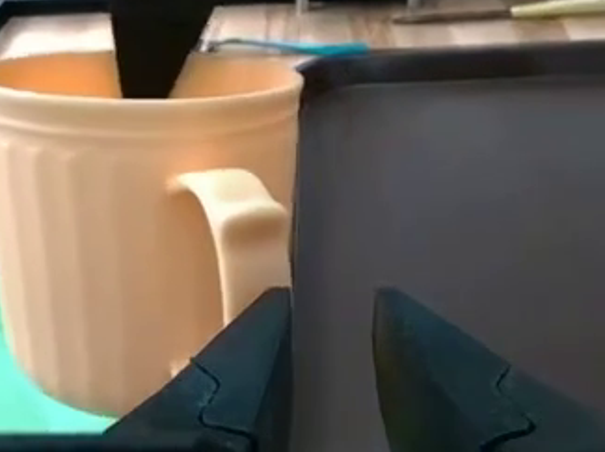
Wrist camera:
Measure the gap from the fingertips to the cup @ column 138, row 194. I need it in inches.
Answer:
1.9 in.
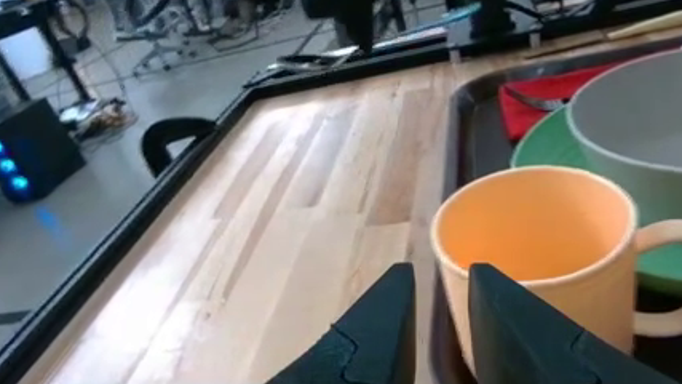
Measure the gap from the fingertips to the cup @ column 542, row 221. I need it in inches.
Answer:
6.2 in.
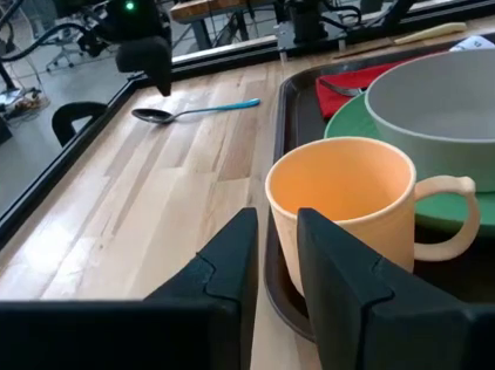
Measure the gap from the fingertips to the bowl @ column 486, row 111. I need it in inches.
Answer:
13.4 in.
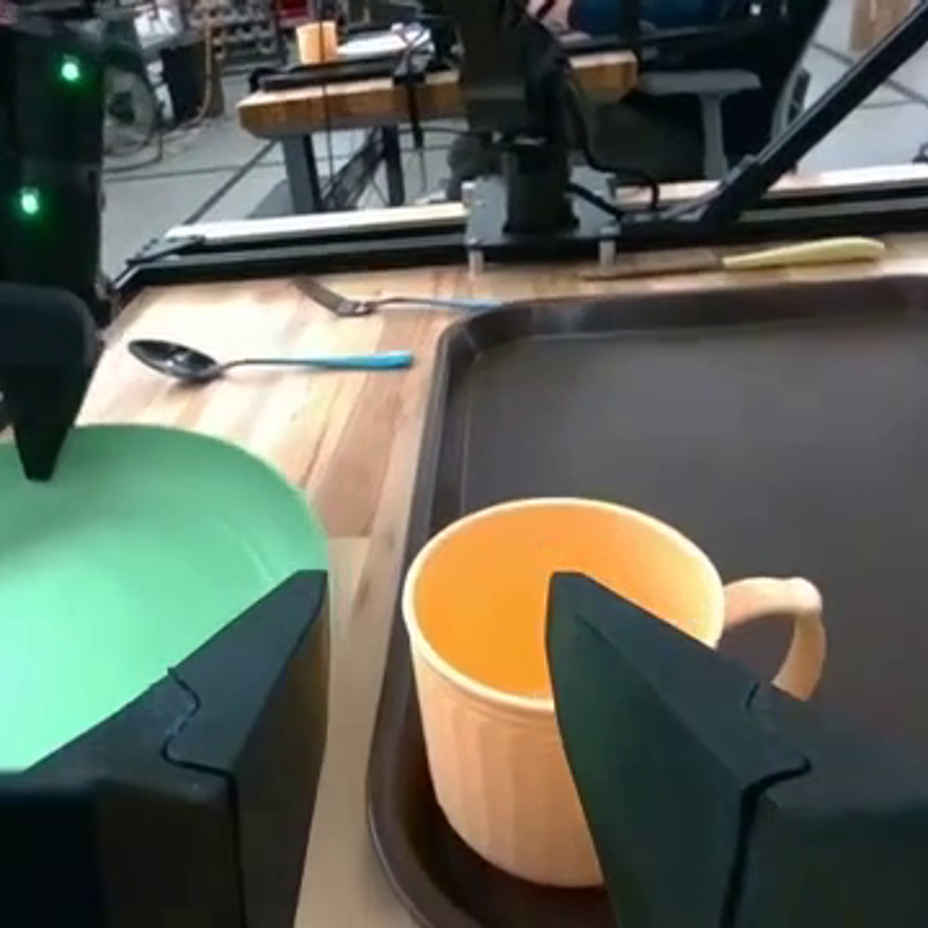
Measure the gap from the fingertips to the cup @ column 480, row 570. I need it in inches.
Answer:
6.1 in.
